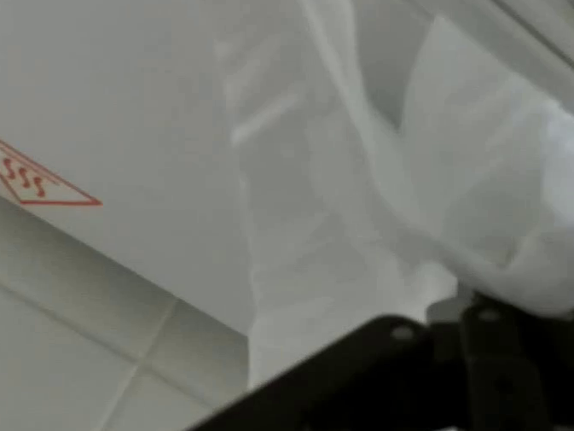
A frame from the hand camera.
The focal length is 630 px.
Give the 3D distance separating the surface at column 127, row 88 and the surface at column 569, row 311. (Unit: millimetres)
Around 131 mm
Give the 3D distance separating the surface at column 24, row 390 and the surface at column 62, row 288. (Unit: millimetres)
Around 45 mm
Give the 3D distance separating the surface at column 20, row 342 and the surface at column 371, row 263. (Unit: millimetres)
Around 178 mm
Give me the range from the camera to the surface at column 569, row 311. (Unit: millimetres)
Around 122 mm
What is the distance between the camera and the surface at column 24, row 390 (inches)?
Around 11.1 in
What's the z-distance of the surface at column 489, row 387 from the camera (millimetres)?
Around 93 mm
